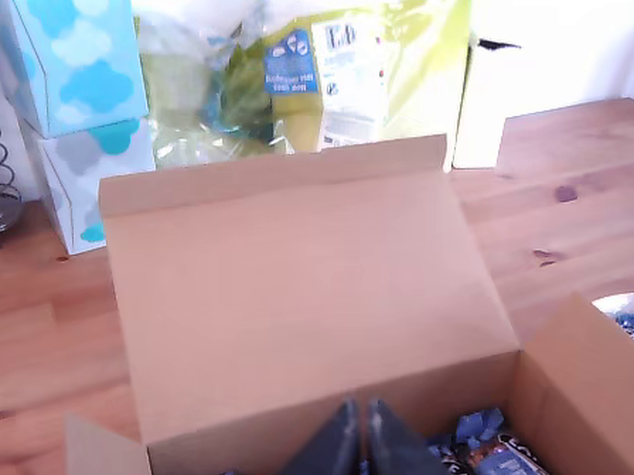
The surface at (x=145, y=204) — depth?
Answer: ~36.1 centimeters
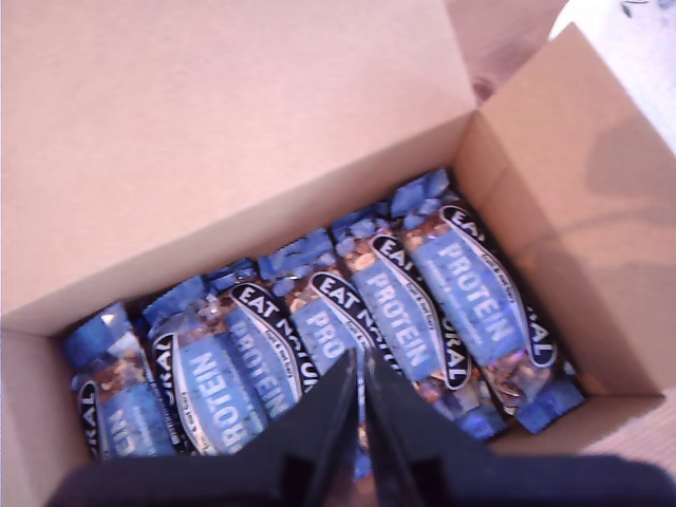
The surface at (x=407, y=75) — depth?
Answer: ~20.7 centimeters
